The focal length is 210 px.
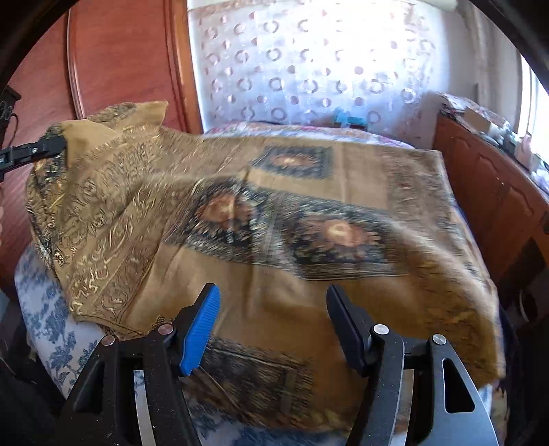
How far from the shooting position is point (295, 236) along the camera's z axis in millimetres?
158

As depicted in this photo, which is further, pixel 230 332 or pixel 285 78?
pixel 285 78

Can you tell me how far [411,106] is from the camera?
1345mm

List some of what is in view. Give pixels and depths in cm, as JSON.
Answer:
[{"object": "mustard-brown patterned cloth", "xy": [275, 223], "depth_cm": 16.9}]

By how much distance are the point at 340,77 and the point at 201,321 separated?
2066mm

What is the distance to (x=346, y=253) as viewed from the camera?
0.468ft

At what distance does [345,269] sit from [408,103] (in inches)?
80.60

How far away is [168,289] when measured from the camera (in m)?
0.13

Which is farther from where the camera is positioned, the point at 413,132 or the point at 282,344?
the point at 413,132

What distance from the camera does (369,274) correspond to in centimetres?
12.7

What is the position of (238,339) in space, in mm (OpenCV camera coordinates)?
(-19, 57, 105)

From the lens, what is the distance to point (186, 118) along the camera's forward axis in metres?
1.18

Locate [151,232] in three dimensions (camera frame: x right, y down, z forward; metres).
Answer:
(-0.108, -0.002, 0.168)

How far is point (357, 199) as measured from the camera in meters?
0.19

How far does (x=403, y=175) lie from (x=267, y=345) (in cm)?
24.4

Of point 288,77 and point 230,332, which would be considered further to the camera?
point 288,77

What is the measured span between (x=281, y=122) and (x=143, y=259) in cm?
206.3

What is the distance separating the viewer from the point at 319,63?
1.40 m
